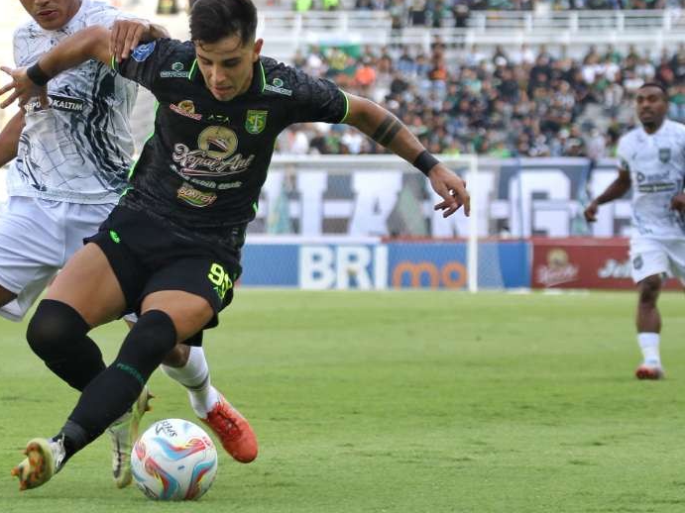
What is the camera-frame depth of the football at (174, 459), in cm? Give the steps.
Opposite edges: (130, 459), (218, 459)
Physical size parallel to the image plane ≈ 32.1 cm
Apparent size = 218 - 130 = 88 px
Focal length ≈ 3310 px
Depth = focal length · physical size / apparent size = 3310 · 32.1 / 88 = 1207.4 cm
